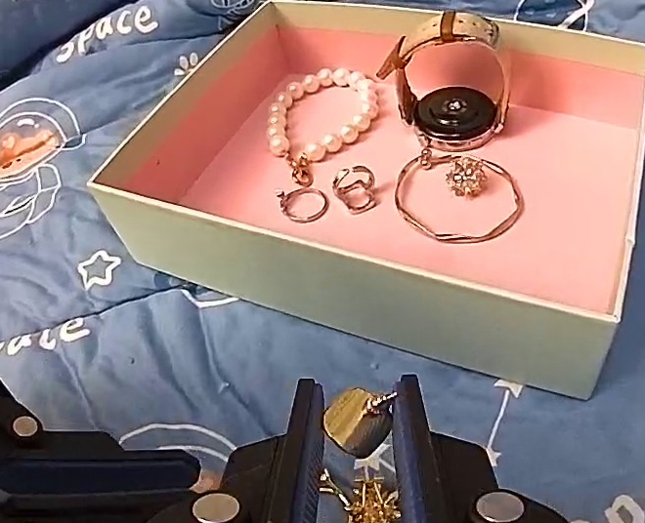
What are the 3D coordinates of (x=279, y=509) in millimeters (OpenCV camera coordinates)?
(-7, 36, 82)

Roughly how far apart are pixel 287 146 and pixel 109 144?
0.103 m

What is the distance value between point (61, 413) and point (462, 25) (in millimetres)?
225

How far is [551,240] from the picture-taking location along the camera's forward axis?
225 mm

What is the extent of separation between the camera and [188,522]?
7.7 cm

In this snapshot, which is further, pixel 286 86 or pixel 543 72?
pixel 286 86

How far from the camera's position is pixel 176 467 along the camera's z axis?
154mm

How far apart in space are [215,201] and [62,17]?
0.194 meters

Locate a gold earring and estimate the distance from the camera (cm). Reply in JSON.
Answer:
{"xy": [353, 422], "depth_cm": 11.8}

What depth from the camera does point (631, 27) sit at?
0.286m

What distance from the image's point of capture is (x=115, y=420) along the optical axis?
210 millimetres

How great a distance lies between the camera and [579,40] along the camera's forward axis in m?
0.233

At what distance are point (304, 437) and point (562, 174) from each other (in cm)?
19.4

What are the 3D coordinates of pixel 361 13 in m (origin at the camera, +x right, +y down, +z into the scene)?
(0.018, -0.123, 0.278)

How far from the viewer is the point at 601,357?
15.8cm

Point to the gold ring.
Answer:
(363,503)

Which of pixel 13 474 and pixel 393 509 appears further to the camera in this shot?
pixel 393 509

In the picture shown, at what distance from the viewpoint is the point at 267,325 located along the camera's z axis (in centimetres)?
22.6

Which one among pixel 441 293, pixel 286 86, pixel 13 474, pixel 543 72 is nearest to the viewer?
pixel 13 474
